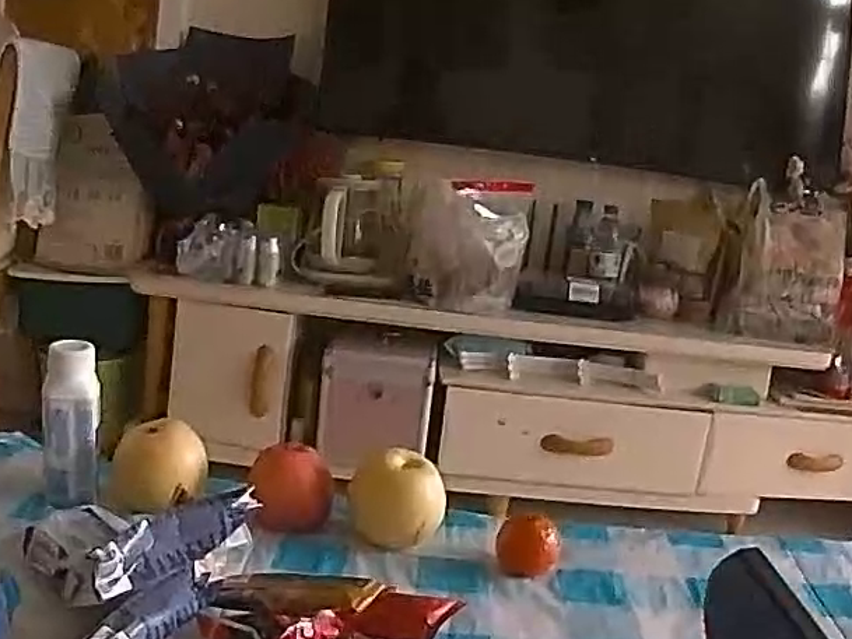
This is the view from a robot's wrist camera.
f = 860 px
Which side of the image, right or left, is nearer to the white plastic bottle at (72, 422)? Answer in JSON.
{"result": "left"}

Using the usual image convention with the origin at the top-left corner, which has a greater row index: the small orange tangerine at (526, 546) or the white plastic bottle at (72, 422)? Answer in JSON.
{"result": "the small orange tangerine"}

As the camera sees it, on which side, left or right, is the white plastic bottle at (72, 422) free to be touched without a sideways swipe also catching the red apple at (293, 485)? Answer in JSON.
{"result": "left"}

Suppose the small orange tangerine at (526, 546) stays put and the red apple at (293, 485) gets nudged away from it. Seen from the camera, does the red apple at (293, 485) slide right or left? Answer in JSON.
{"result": "left"}

If the items were listed from top to bottom as they appear in the image, would the small orange tangerine at (526, 546) come before the white plastic bottle at (72, 422)? Answer in JSON.
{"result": "no"}

